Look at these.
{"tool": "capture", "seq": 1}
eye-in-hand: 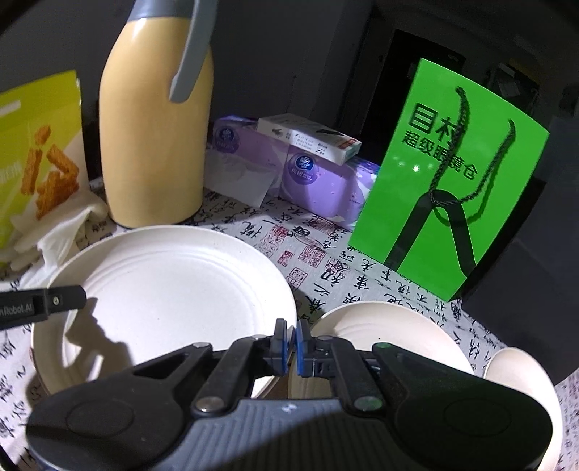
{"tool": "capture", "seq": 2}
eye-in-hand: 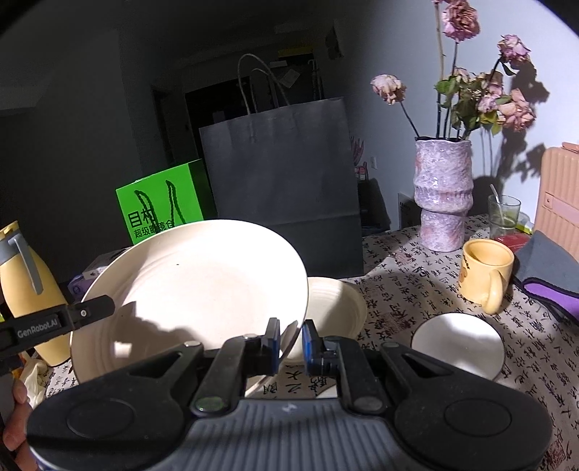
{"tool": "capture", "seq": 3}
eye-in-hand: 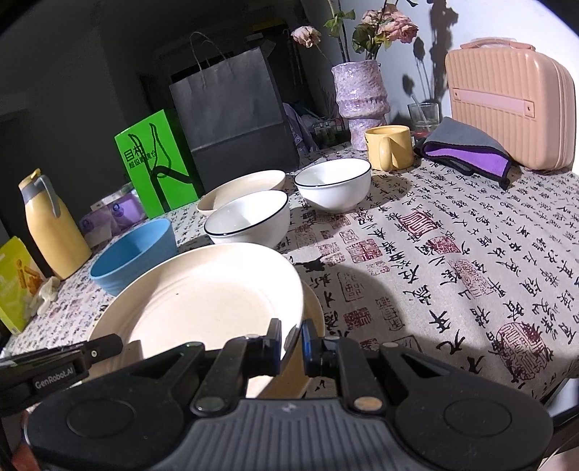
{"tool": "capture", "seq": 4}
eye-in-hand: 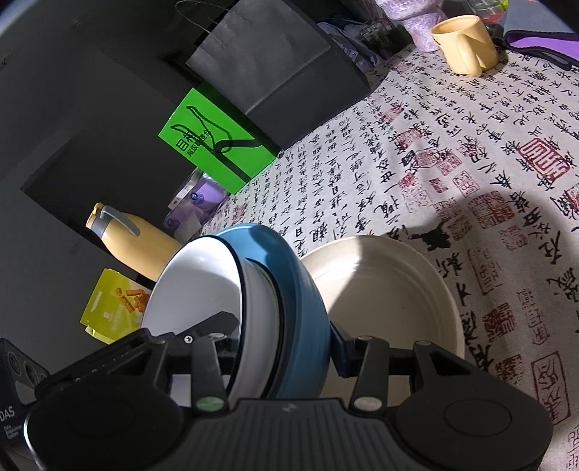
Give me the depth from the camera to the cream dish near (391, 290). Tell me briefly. It's 203 millimeters away.
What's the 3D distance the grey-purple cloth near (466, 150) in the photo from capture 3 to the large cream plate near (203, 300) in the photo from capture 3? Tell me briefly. That's roughly 487 millimeters.
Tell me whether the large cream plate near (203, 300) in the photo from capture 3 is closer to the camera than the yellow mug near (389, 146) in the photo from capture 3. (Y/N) Y
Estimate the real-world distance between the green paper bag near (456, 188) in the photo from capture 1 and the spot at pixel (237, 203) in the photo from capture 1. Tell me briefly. roughly 300 millimeters
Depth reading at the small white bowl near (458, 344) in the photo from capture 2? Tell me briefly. About 277 millimeters from the camera.
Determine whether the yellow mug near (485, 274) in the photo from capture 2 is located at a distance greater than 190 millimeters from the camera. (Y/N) Y
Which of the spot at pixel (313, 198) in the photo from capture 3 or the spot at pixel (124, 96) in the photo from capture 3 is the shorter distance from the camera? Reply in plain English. The spot at pixel (313, 198) in the photo from capture 3, I think.
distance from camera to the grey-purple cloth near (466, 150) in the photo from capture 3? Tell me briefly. Roughly 380 millimeters from the viewpoint.
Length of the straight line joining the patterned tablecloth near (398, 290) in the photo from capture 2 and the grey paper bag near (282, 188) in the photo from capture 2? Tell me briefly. Approximately 277 millimeters.
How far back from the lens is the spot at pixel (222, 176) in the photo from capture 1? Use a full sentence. The camera is 383 millimeters from the spot at pixel (222, 176) in the photo from capture 1.
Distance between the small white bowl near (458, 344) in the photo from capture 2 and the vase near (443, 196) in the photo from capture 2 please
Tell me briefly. That's roughly 324 millimeters.
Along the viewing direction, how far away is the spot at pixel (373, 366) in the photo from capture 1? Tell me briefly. That's 81 millimeters.
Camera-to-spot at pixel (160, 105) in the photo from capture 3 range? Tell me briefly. About 3340 millimeters from the camera.
